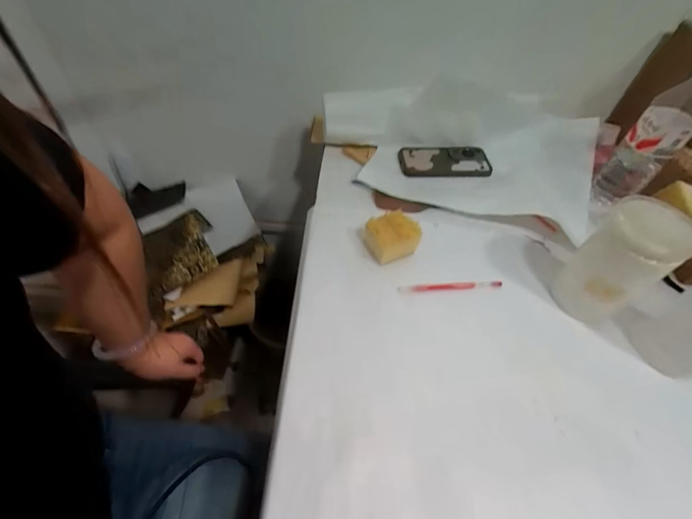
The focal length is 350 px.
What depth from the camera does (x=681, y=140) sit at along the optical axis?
520 mm

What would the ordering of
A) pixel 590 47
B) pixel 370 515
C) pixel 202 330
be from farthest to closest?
pixel 202 330 → pixel 590 47 → pixel 370 515

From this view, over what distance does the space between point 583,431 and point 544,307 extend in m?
0.149

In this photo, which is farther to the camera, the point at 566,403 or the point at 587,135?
the point at 587,135

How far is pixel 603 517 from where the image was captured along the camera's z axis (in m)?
0.329

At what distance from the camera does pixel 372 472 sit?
34.4 centimetres

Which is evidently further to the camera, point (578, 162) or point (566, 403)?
point (578, 162)

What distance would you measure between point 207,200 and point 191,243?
0.105 m

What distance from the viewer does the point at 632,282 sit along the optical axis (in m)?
0.409

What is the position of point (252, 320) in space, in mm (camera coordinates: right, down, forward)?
(-230, 150, 865)

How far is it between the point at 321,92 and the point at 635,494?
0.670 m

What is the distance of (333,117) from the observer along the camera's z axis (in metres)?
0.749

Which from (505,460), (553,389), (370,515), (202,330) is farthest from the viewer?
(202,330)

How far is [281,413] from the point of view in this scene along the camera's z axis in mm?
371

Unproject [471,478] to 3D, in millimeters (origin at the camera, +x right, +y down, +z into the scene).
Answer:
(124, 216, 346)

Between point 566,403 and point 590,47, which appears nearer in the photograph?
point 566,403

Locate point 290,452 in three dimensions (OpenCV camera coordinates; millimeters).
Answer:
(-55, 191, 347)

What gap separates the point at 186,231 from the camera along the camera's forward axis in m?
0.801

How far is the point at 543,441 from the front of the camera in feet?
1.217

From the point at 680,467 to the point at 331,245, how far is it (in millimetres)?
471

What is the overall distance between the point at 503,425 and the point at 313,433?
203 millimetres

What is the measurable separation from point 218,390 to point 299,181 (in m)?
0.671

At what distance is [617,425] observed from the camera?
37.4 cm
